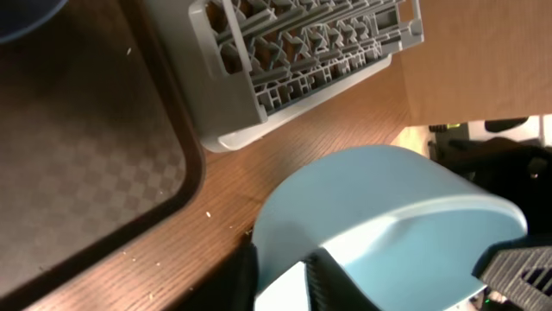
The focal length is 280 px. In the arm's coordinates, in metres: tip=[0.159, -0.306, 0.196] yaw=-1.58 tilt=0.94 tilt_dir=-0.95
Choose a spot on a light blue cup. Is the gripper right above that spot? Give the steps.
Light blue cup: pixel (388, 207)
Where the gripper would land: (275, 255)
Error right in the picture ≈ 0.014 m
Error up in the picture ≈ 0.018 m
Picture right, in the arm's axes = (cos(yaw), sin(yaw)) = (cos(-1.58), sin(-1.58)) = (-0.009, -1.000)
Picture up, in the arm's axes = (-sin(yaw), cos(yaw)) = (1.000, -0.009)
Move = error right × picture right + error up × picture up = 0.014 × (-0.009, -1.000) + 0.018 × (1.000, -0.009) = (0.018, -0.014) m
Goal = tip + move = (0.159, -0.306) + (0.018, -0.014) = (0.177, -0.320) m
Distance to move = √(0.018² + (-0.014)²) = 0.023 m
Lined up (within 0.02 m)? 0.023 ≥ 0.02, so no
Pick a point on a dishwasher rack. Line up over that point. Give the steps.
Dishwasher rack: pixel (267, 55)
Where the gripper would land: (275, 255)
Error right in the picture ≈ 0.184 m (measured in the arm's xy plane; from this camera angle, the point appears left of the landing spot)
Error up in the picture ≈ 0.174 m
Picture right, in the arm's axes = (cos(yaw), sin(yaw)) = (cos(-1.58), sin(-1.58)) = (-0.009, -1.000)
Picture up, in the arm's axes = (-sin(yaw), cos(yaw)) = (1.000, -0.009)
Move = error right × picture right + error up × picture up = 0.184 × (-0.009, -1.000) + 0.174 × (1.000, -0.009) = (0.172, -0.186) m
Goal = tip + move = (0.159, -0.306) + (0.172, -0.186) = (0.331, -0.492) m
Distance to move = √(0.172² + (-0.186)²) = 0.253 m
Lined up before the move (within 0.02 m)? 0.253 ≥ 0.02, so no
